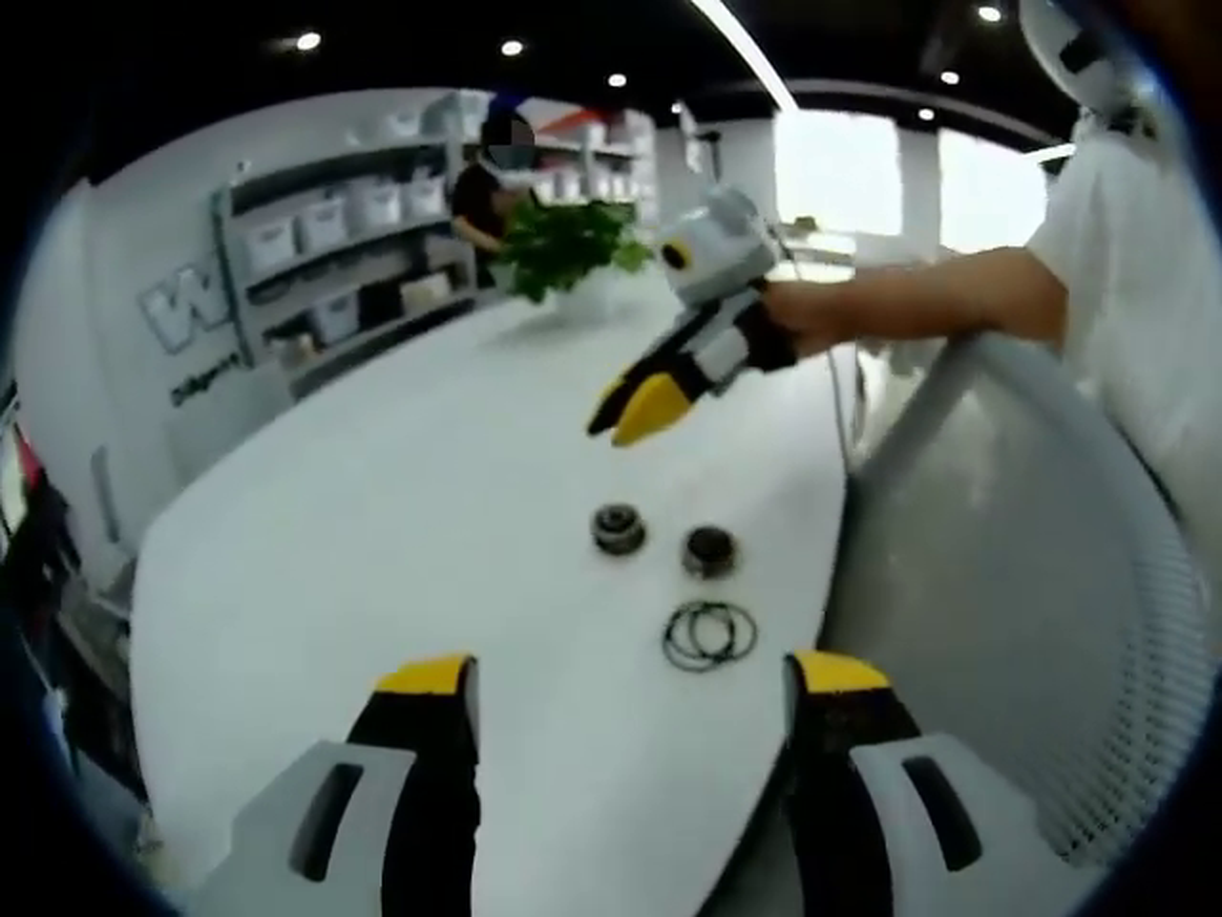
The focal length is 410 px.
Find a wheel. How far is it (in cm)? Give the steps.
Pixel: (617, 532)
Edges: (592, 529), (644, 529)
Span in pixels = 644 - 592 = 52 px
True span ~ 4.0 cm
Distance from the camera = focal length * true span / span in pixels = 410 * 4.0 / 52 = 31.5 cm
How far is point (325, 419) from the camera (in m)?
0.669
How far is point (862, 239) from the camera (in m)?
3.610
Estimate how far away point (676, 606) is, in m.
0.265
